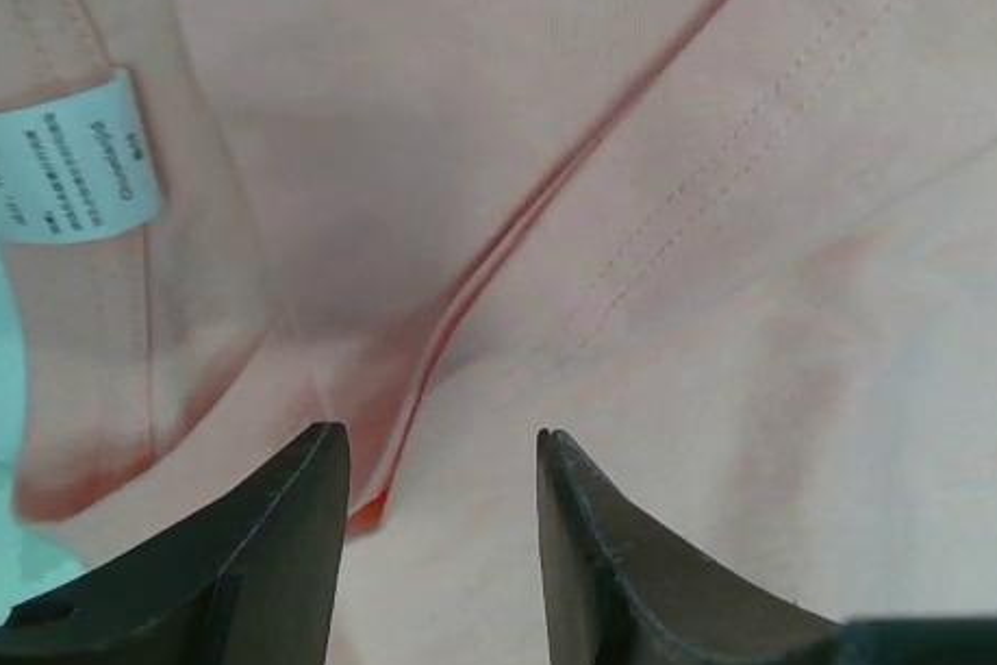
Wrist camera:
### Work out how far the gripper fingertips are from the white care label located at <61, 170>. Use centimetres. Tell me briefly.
Looks like 8.1cm.

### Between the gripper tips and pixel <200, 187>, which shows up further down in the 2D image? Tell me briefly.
In the 2D image, the gripper tips appear further down.

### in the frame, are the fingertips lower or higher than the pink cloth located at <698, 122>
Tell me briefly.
In the frame, the fingertips appear lower than the pink cloth located at <698, 122>.

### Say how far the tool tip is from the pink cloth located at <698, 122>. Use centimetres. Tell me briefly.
Approximately 7.8cm.

